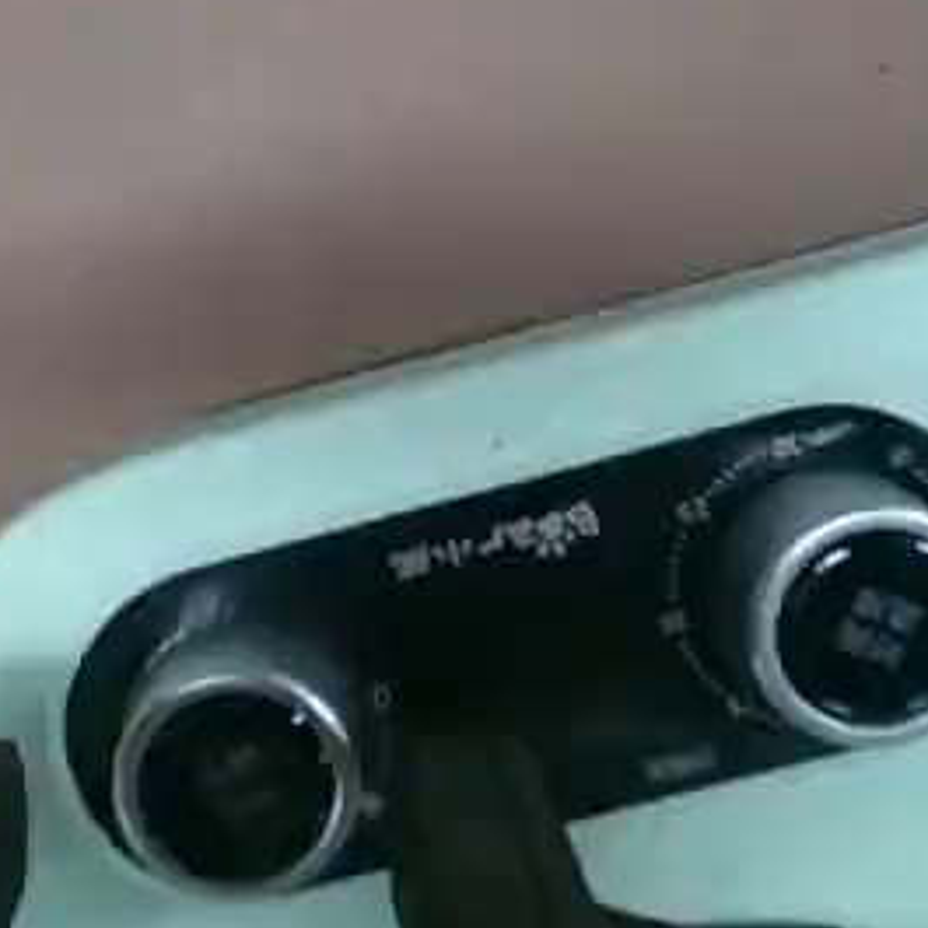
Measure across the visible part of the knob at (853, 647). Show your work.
Real size ~ 3.5 cm
Edges: (843, 745), (871, 473)
Size in pixels = sqrt((871 - 843)**2 + (745 - 473)**2) = 273 px
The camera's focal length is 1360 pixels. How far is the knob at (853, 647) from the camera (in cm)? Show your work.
Depth = focal length * real size / size in pixels = 1360 * 3.5 / 273 = 17.4 cm
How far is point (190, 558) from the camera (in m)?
0.19
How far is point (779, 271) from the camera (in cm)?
19.9
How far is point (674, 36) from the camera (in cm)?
23.5
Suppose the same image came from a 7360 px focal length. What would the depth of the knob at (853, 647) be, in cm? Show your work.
Depth = focal length * real size / size in pixels = 7360 * 3.5 / 273 = 94.4 cm
